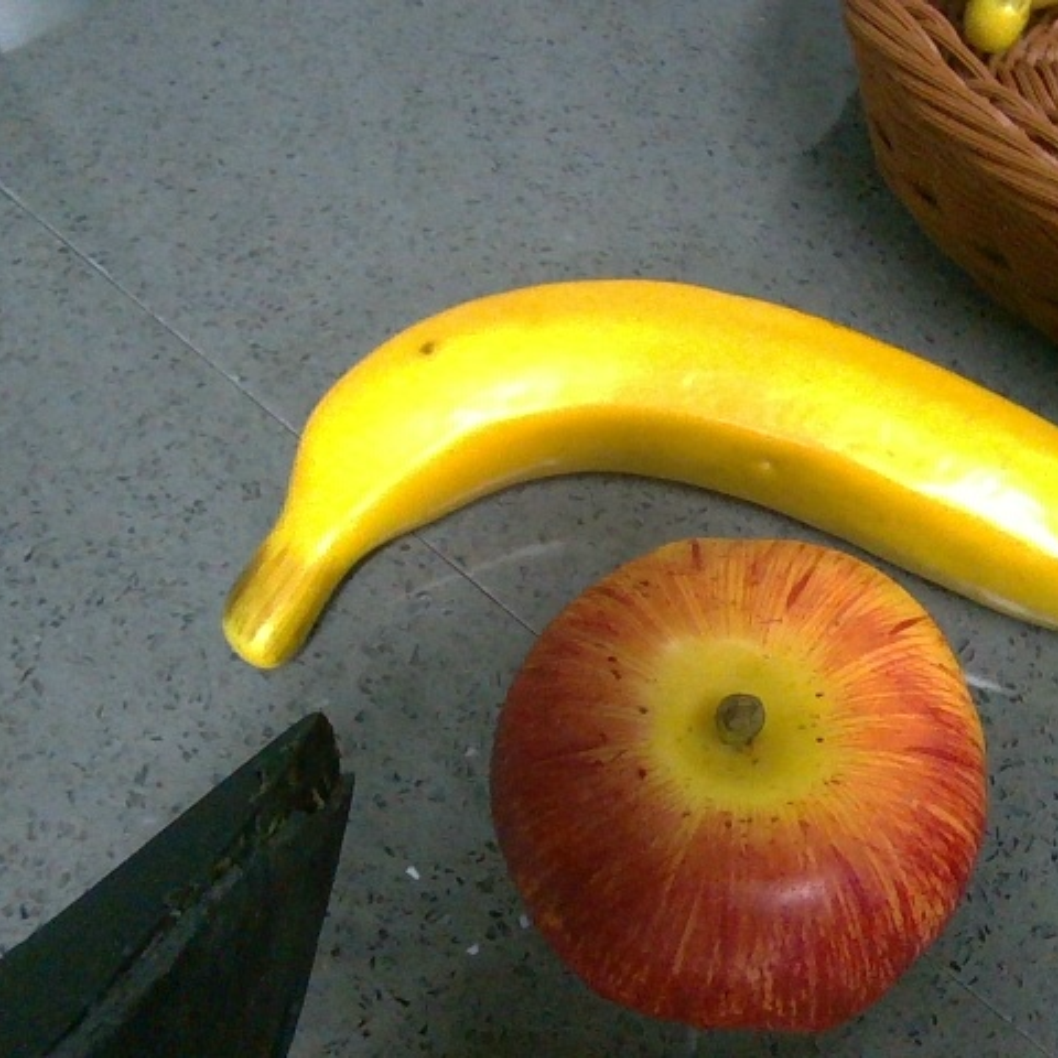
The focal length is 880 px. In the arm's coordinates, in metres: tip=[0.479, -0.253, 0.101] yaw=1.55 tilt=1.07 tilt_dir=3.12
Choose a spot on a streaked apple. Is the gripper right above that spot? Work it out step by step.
Streaked apple: at (737, 783)
Going straight down, the gripper lands at: (685, 742)
Offset right in the image ~ 0.006 m
Offset up in the image ~ -0.005 m
Image right, in the arm's axes = (cos(yaw), sin(yaw)) = (cos(1.55), sin(1.55)) = (0.021, 1.000)
Image up, in the arm's axes = (-sin(yaw), cos(yaw)) = (-1.000, 0.021)
Move = offset right * image right + offset up * image up = 0.006 * (0.021, 1.000) + (-0.005) * (-1.000, 0.021) = (0.005, 0.006) m
Target = tip + move = (0.479, -0.253) + (0.005, 0.006) = (0.484, -0.247) m
Length of the move = sqrt(0.005**2 + 0.006**2) = 0.008 m
Lined up (within 0.02 m)? 0.008 < 0.02, so yes
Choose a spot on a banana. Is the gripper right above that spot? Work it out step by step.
Banana: at (746, 455)
Going straight down, the gripper lands at: (685, 742)
Offset right in the image ~ 0.018 m
Offset up in the image ~ 0.072 m
Image right, in the arm's axes = (cos(yaw), sin(yaw)) = (cos(1.55), sin(1.55)) = (0.021, 1.000)
Image up, in the arm's axes = (-sin(yaw), cos(yaw)) = (-1.000, 0.021)
Move = offset right * image right + offset up * image up = 0.018 * (0.021, 1.000) + 0.072 * (-1.000, 0.021) = (-0.072, 0.020) m
Target = tip + move = (0.479, -0.253) + (-0.072, 0.020) = (0.407, -0.233) m
Length of the move = sqrt((-0.072)**2 + 0.020**2) = 0.075 m
Lined up (within 0.02 m)? 0.075 >= 0.02, so no
